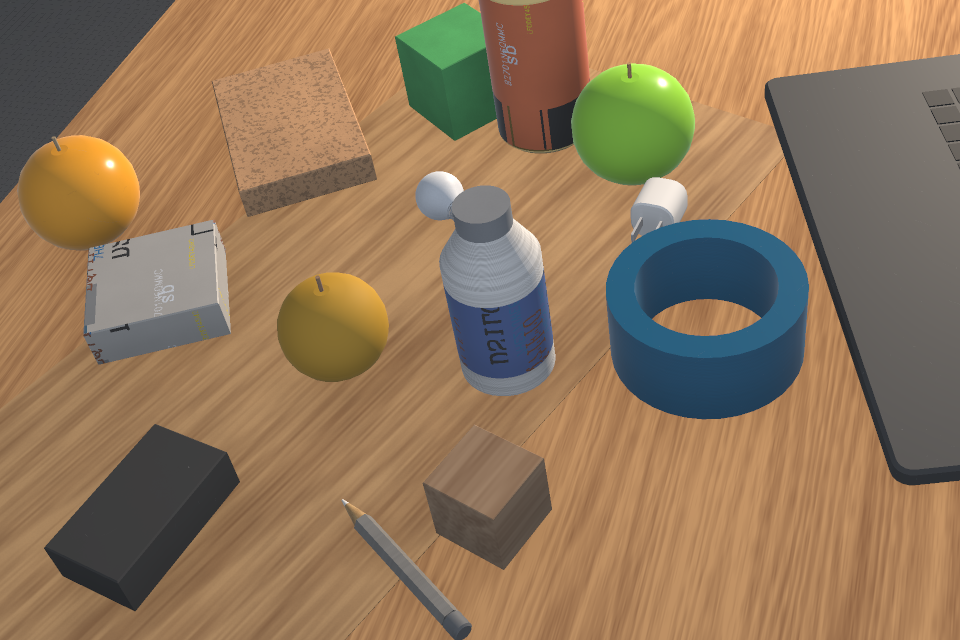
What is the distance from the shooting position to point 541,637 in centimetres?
57.6

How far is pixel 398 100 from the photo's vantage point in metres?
0.904

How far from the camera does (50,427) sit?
716 millimetres

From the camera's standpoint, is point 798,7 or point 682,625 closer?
point 682,625

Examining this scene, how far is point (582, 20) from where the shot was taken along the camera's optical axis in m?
0.784

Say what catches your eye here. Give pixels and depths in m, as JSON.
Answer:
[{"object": "charger", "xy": [657, 206], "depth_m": 0.739}, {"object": "box", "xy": [291, 132], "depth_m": 0.854}]

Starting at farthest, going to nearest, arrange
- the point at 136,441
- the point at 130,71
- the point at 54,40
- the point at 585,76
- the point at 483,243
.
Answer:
the point at 54,40 > the point at 130,71 > the point at 585,76 > the point at 136,441 > the point at 483,243

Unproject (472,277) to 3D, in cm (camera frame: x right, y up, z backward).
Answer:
(-0.4, 2.2, -62.8)

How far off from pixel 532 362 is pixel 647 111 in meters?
0.183

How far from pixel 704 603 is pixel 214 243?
38.1 centimetres

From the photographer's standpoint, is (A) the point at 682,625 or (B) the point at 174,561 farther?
(B) the point at 174,561

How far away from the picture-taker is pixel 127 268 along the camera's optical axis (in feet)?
2.514

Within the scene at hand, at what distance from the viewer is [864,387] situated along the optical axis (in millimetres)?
646

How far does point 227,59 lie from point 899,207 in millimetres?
533

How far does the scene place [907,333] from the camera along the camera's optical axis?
26.05 inches

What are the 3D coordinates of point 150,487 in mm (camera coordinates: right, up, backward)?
(-171, -87, -637)

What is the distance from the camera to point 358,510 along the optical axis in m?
0.632

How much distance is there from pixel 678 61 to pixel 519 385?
33.2 cm
